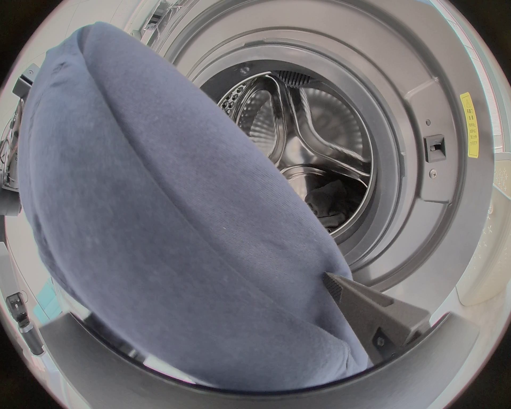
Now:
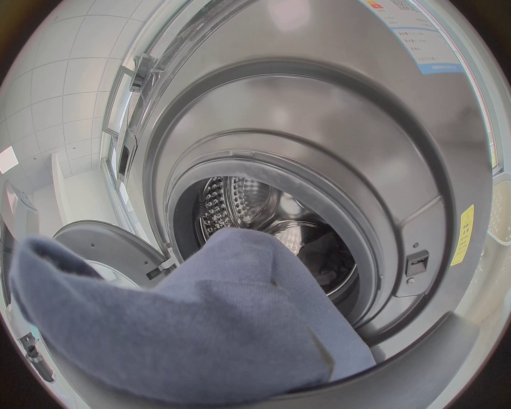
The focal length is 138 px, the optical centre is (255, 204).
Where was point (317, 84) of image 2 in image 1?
out of view
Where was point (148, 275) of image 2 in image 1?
hidden
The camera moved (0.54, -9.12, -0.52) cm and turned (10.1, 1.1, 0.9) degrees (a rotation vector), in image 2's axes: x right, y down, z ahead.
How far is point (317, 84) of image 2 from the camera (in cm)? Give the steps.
Match in image 1: out of view, so can't triangulate
Depth: about 6.5 cm
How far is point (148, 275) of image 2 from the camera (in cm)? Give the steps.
Match in image 1: hidden, so can't triangulate
Depth: about 21.9 cm
